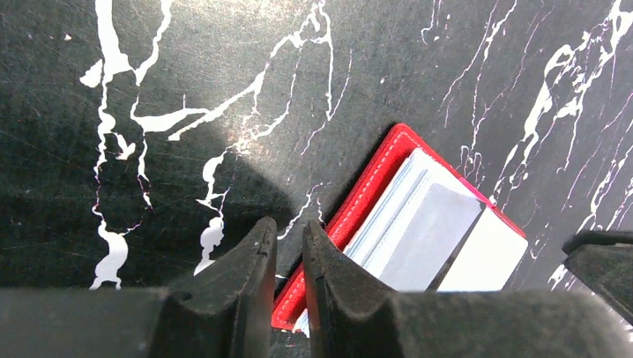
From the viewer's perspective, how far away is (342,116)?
0.482 feet

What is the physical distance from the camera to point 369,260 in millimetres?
170

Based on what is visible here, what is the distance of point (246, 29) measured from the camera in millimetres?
115

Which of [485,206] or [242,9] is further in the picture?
[485,206]

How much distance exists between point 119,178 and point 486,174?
0.182 metres

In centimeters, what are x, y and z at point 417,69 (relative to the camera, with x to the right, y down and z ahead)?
(4.1, -4.4, 15.7)

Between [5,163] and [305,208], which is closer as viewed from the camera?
[5,163]

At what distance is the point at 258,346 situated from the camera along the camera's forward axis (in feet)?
0.334

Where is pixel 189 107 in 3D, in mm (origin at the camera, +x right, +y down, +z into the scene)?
(-39, -22, 115)

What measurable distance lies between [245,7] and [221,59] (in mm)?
17

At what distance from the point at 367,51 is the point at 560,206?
0.703 ft

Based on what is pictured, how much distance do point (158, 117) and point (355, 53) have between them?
0.237 ft

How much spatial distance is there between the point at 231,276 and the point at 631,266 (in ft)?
0.500

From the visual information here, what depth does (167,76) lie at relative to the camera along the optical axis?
0.108 meters

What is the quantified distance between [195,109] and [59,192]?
46 mm

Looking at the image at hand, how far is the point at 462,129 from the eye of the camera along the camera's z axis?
0.186 metres

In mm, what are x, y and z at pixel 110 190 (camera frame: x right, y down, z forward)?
(-63, 4, 112)

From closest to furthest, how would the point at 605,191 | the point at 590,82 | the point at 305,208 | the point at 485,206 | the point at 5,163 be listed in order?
1. the point at 5,163
2. the point at 305,208
3. the point at 485,206
4. the point at 590,82
5. the point at 605,191

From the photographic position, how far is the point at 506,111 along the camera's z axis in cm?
19.9

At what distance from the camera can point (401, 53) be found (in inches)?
5.87

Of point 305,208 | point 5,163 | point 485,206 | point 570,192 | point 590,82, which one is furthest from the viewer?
point 570,192

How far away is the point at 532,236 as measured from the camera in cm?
27.4

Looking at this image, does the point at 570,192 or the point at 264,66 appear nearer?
the point at 264,66
